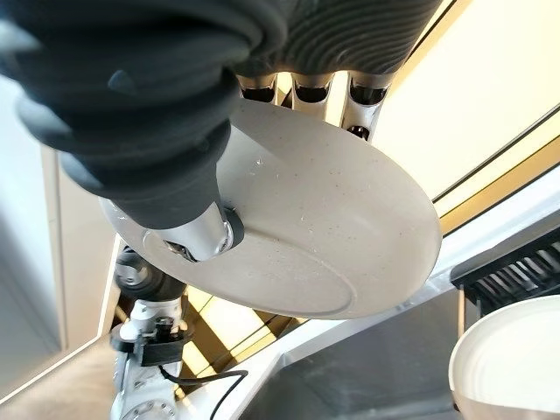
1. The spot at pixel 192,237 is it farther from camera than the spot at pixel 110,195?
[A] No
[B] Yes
[B] Yes
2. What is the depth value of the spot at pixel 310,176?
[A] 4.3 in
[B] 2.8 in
[A] 4.3 in
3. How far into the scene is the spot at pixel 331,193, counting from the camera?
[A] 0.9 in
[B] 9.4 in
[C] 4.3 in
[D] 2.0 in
[C] 4.3 in
